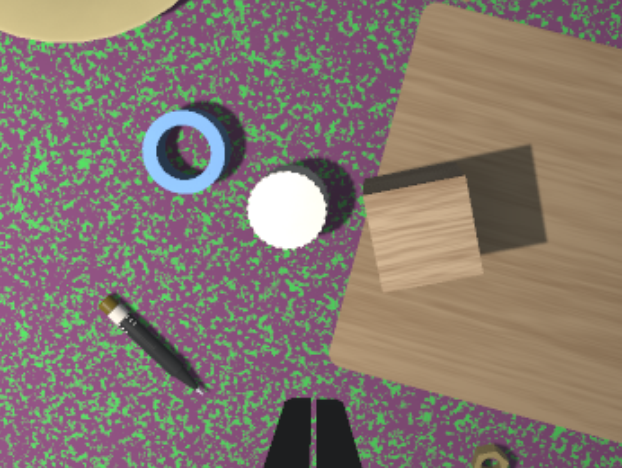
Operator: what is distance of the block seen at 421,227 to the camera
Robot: roughly 393 millimeters
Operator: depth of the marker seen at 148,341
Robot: roughly 468 millimeters
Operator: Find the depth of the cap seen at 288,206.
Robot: roughly 424 millimeters
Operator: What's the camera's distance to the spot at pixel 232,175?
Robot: roughly 450 millimeters
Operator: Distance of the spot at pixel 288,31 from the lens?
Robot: roughly 427 millimeters
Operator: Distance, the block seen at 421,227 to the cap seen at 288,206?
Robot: roughly 79 millimeters
